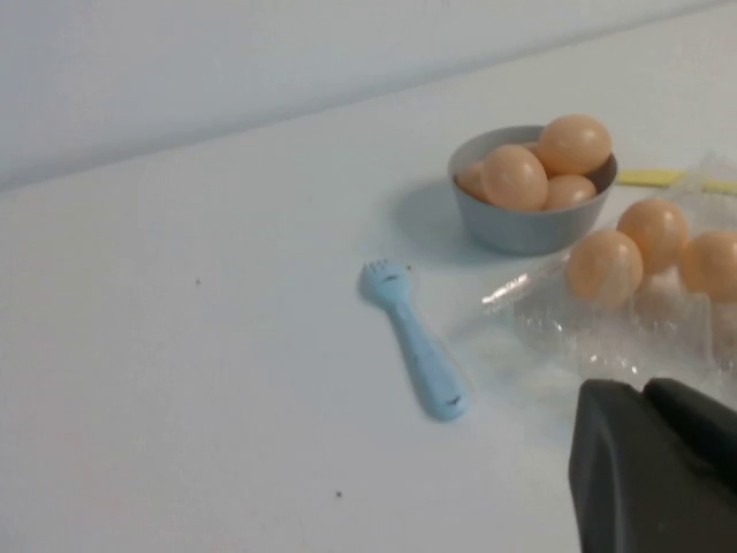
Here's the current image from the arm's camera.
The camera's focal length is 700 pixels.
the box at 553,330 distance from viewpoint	442 mm
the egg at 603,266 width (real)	42 mm
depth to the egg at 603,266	409 mm
